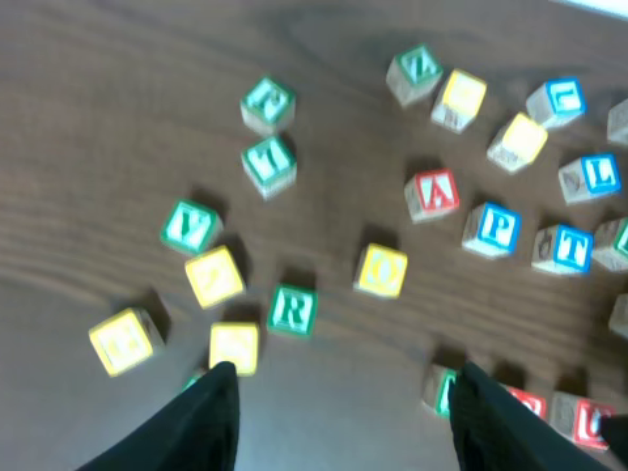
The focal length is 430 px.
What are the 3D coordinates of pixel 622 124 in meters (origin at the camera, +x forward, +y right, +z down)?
(0.345, 0.264, -0.095)

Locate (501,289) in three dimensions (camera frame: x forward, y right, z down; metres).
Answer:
(0.332, 0.151, 0.044)

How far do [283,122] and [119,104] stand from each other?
127mm

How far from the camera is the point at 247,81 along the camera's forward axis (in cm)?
34.8

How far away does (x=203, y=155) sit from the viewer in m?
0.335

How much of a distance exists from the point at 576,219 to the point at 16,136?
1.471ft

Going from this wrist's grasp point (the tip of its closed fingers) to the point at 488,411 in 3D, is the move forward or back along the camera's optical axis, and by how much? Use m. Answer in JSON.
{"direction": "back", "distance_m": 0.025}

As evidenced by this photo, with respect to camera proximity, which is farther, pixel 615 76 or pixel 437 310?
pixel 615 76

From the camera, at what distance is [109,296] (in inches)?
12.29

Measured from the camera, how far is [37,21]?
344 millimetres

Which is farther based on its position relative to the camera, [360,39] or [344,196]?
[360,39]

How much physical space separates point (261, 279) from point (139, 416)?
4.91 inches

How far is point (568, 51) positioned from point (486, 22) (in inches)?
3.24

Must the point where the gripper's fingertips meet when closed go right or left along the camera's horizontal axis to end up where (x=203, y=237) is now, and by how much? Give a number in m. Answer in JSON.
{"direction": "left", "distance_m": 0.079}

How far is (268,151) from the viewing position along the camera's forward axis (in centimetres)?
30.8

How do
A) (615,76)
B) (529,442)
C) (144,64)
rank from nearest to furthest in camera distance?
(529,442) → (144,64) → (615,76)

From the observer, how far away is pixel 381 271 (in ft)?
0.977

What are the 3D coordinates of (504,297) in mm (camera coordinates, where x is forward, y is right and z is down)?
(331, 153, 50)

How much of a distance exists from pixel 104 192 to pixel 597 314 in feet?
1.316

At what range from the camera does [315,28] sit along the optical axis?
36.0cm

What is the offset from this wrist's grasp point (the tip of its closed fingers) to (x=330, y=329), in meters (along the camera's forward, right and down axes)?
(0.223, 0.007, 0.036)

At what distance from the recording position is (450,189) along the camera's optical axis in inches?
12.29

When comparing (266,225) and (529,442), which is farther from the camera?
(266,225)

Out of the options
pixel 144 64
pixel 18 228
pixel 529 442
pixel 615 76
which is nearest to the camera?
pixel 529 442

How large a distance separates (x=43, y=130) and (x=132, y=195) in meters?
0.083

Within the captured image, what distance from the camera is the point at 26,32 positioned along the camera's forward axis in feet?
1.122

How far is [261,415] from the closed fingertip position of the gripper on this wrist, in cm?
23.4
